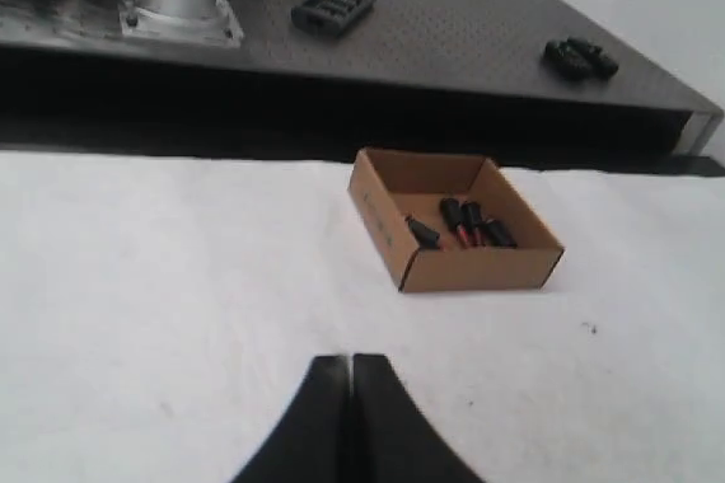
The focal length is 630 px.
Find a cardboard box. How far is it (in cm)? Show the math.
Location: (483, 270)
Opposite edges: (363, 217), (550, 232)
Span in the image = √((550 - 363)² + (232 - 217)²) = 188 px
Real span ≈ 17.0 cm
Distance from the camera = focal length · real span / span in the image = 630 · 17.0 / 188 = 57.0 cm
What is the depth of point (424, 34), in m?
0.901
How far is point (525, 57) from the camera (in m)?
0.928
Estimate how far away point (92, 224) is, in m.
0.502
